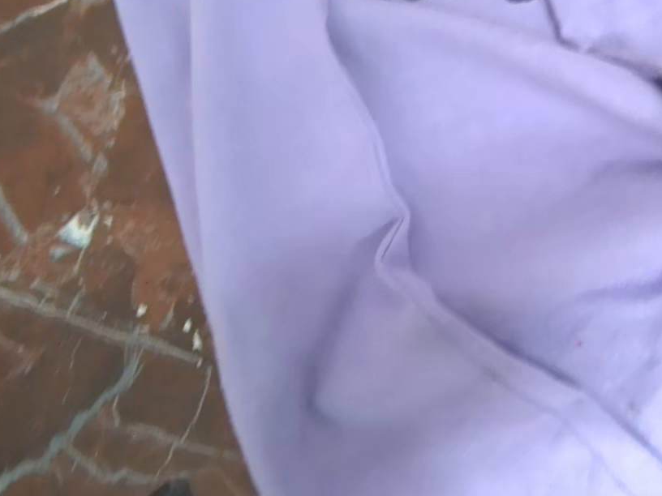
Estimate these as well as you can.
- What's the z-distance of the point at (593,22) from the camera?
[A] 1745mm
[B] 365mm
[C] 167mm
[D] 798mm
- C
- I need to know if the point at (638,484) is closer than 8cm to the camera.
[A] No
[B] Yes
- A
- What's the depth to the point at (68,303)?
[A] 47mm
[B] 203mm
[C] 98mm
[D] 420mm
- B
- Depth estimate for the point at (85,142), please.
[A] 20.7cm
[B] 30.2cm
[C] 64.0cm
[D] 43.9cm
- A
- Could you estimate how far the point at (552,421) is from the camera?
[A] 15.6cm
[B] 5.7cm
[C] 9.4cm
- A
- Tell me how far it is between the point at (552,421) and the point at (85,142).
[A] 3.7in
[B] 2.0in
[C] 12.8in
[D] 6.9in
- D
